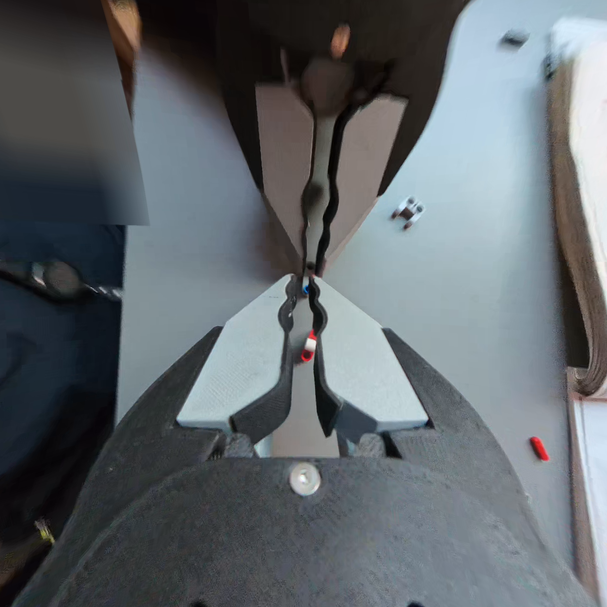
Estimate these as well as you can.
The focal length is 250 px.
### Which is the more faraway one, pixel (327, 387) or pixel (499, 109)?
a. pixel (327, 387)
b. pixel (499, 109)
b

### Which is the more faraway one, pixel (3, 520) or pixel (567, 410)?
a. pixel (3, 520)
b. pixel (567, 410)
a

### Which is the more faraway one, pixel (588, 423) or pixel (337, 413)?
a. pixel (337, 413)
b. pixel (588, 423)
b

### In this picture, how far from the camera is pixel (312, 349)?
a. 16.5 cm
b. 7.9 cm
a

### Measure the straight-line distance from pixel (588, 423) to pixel (3, 520).
a. 32.8 cm
b. 79.4 cm
c. 51.0 cm
c

### Distance from pixel (337, 413) to pixel (312, 349)?
a. 4.8 cm
b. 9.5 cm
b

### How far apart are pixel (327, 387) and pixel (499, 109) in real space, point to point?
a. 24.8 cm
b. 13.6 cm
a

